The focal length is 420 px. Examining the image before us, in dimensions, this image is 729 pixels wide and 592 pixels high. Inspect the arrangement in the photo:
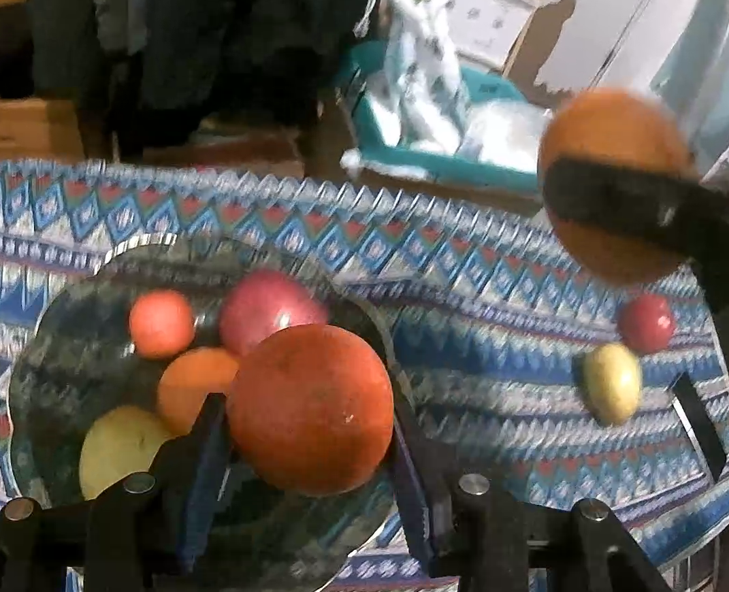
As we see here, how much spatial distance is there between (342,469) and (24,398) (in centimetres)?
23.7

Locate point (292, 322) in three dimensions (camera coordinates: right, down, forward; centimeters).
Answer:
(-4.1, 1.5, 23.4)

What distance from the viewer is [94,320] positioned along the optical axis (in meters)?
0.259

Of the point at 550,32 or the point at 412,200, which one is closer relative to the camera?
the point at 412,200

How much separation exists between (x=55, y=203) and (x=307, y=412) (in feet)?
1.056

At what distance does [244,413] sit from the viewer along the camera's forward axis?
96 millimetres

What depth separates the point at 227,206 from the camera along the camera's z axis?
0.333 m

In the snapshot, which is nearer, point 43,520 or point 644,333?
point 43,520

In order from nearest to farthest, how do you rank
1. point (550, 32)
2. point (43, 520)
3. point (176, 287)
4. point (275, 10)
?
1. point (43, 520)
2. point (176, 287)
3. point (275, 10)
4. point (550, 32)

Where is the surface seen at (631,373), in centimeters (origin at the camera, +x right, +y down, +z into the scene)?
(26.2, 7.3, 34.0)

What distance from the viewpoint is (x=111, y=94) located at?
24.40 inches

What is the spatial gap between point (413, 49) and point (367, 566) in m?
0.566

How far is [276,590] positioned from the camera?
0.669ft

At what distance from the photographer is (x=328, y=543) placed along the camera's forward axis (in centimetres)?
23.2

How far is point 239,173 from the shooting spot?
0.347 meters

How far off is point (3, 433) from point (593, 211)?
1.122 ft

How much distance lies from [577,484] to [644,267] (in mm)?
299

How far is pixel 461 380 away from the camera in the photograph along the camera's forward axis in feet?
1.026

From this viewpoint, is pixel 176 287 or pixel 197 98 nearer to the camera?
pixel 176 287

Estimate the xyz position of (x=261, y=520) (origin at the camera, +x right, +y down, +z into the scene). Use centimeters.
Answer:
(-6.1, 14.3, 23.1)

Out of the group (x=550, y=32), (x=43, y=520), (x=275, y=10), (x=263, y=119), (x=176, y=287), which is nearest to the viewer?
(x=43, y=520)

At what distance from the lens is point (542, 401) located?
0.351 metres

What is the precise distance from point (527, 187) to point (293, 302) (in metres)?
0.498
